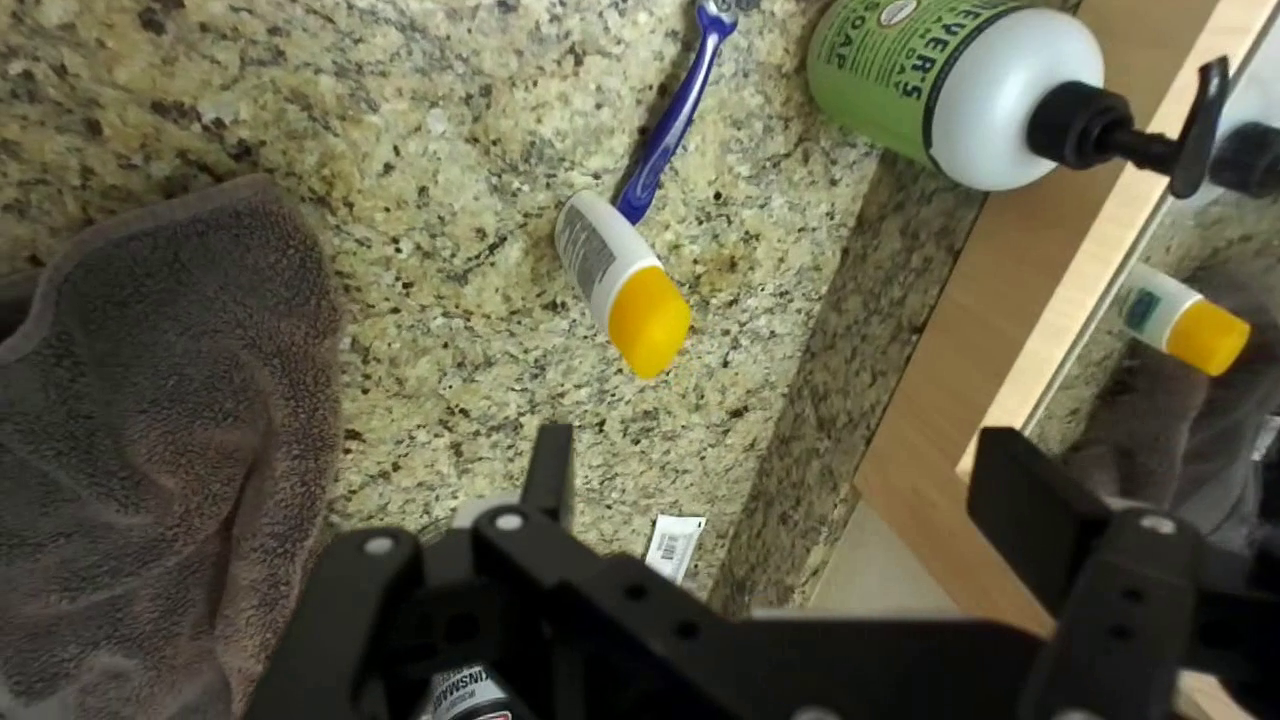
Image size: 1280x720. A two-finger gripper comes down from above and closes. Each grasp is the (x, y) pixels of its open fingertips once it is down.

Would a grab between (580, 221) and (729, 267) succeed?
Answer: No

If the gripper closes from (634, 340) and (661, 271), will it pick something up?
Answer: No

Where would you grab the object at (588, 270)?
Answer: [[557, 275], [703, 316]]

